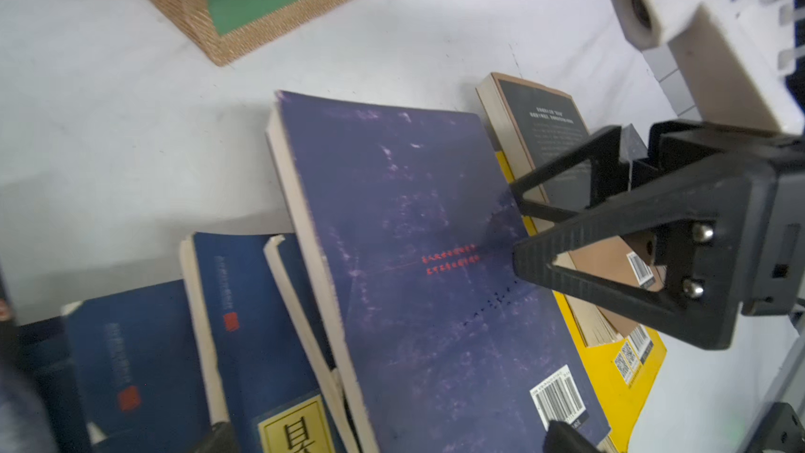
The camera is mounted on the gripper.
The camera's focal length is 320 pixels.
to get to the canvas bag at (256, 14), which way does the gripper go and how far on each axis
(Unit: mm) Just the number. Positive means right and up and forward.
-82, 125, 189
